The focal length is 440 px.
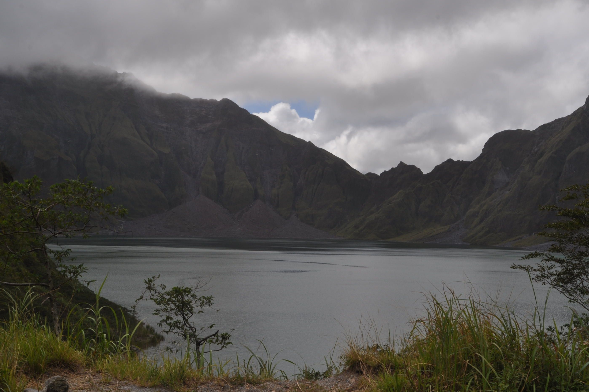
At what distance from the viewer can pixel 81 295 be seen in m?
31.8

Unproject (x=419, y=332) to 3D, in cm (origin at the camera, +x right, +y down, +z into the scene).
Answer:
(161, 175, 562)

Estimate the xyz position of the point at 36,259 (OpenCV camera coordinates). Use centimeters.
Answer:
(-1690, 418, 2945)

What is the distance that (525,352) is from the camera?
4.20 metres

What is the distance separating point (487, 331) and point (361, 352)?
261 centimetres

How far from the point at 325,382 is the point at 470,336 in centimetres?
269

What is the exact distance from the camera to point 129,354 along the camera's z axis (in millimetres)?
6039

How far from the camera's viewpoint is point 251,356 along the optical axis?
6664 mm

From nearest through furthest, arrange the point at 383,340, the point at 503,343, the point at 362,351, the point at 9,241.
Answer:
the point at 503,343
the point at 362,351
the point at 9,241
the point at 383,340

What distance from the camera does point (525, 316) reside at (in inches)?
188

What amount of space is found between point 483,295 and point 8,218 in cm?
3226

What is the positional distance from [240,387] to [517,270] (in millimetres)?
77962

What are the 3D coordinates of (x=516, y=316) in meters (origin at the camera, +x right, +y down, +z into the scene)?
(2.93, 1.58, 5.72)

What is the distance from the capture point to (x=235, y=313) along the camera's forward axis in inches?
1380

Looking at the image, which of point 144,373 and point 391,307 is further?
point 391,307

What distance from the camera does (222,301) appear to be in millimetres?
40025

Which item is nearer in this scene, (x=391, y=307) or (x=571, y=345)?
(x=571, y=345)

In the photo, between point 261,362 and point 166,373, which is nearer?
point 166,373

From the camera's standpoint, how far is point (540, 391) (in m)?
3.79

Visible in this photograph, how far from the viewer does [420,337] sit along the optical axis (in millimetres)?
6001

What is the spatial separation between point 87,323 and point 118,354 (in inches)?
574

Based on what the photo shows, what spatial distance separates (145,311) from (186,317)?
21196 millimetres

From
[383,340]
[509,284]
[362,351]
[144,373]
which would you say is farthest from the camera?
[509,284]
